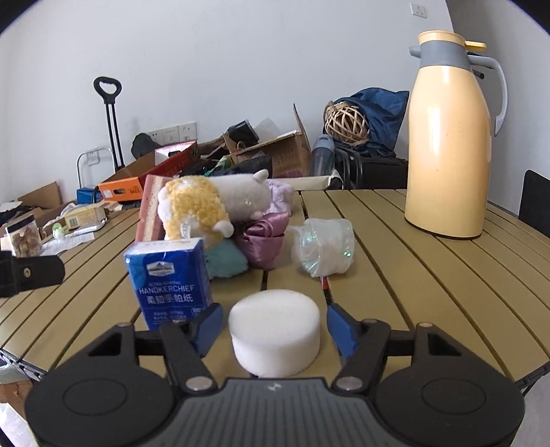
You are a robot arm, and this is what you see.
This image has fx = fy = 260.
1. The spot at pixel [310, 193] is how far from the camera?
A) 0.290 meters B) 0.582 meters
B
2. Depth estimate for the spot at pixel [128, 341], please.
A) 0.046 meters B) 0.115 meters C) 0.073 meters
C
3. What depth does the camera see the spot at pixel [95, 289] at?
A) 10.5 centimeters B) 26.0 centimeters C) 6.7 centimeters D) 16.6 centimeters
B
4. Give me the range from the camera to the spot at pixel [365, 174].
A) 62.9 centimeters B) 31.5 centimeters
A
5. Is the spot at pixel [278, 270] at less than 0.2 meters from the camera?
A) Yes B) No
B
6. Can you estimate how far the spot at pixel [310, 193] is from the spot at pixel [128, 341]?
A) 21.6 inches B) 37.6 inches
A
